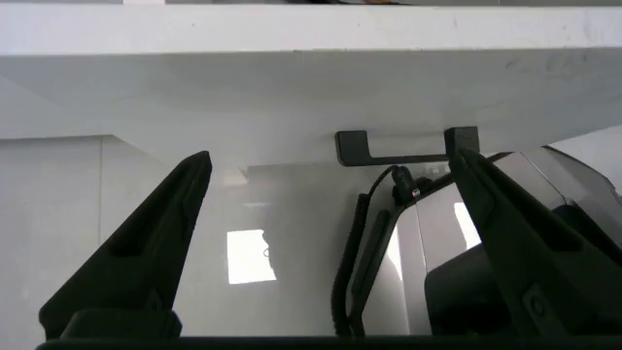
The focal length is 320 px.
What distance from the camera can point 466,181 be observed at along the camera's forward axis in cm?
11.6

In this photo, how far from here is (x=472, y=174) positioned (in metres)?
0.11
